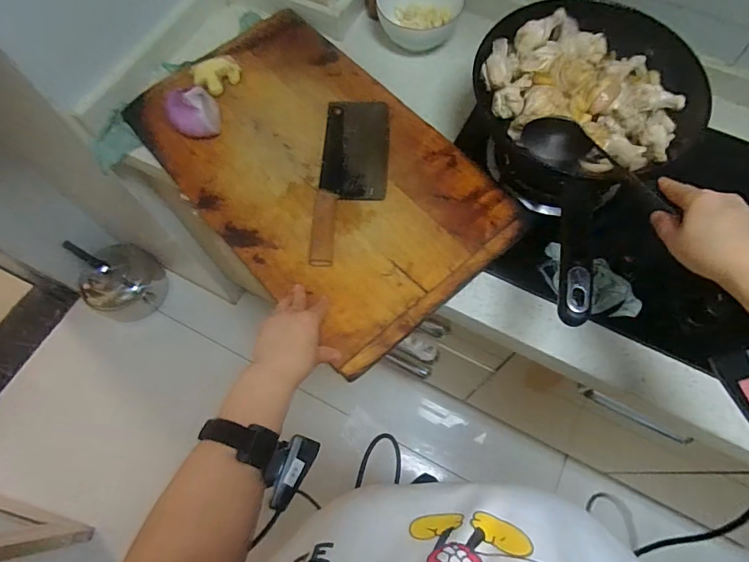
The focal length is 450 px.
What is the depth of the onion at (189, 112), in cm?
70.4
